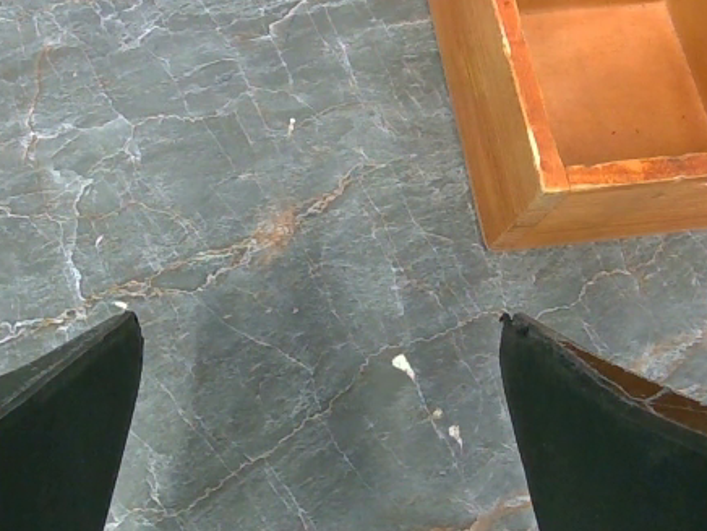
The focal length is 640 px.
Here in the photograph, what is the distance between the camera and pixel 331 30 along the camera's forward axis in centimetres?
22.0

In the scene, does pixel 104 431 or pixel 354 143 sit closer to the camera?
pixel 104 431

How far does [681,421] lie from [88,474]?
0.10 metres

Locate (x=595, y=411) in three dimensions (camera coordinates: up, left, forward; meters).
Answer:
(-0.023, -0.038, 0.101)

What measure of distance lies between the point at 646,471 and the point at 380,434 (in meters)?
0.10

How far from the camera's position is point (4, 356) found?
17.5 cm

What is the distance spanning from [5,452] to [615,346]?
0.553 feet

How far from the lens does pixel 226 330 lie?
18.4cm

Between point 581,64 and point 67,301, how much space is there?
0.19 m

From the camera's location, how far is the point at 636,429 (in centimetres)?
8.9

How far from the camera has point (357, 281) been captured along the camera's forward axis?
193 millimetres

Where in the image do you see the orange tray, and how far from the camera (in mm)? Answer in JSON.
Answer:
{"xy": [521, 197], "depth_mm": 169}

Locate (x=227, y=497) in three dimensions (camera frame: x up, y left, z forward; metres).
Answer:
(-0.063, 0.034, 0.170)

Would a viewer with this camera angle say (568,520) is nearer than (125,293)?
Yes

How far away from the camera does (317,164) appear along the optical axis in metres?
0.20

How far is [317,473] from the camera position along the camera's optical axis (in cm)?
17.5

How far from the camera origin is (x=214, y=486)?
0.17 metres

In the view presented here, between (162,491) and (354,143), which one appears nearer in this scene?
(162,491)
